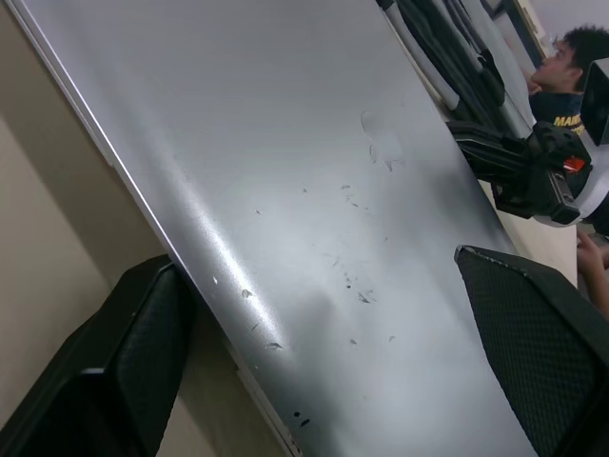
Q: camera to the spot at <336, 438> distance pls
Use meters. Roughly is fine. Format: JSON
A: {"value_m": 0.10}
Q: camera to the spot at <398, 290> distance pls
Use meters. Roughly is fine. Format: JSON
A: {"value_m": 0.13}
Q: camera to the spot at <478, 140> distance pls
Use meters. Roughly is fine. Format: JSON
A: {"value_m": 0.24}
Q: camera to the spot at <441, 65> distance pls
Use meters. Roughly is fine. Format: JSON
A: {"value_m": 0.35}
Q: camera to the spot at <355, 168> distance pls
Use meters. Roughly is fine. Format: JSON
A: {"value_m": 0.14}
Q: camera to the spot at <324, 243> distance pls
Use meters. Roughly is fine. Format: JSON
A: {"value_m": 0.11}
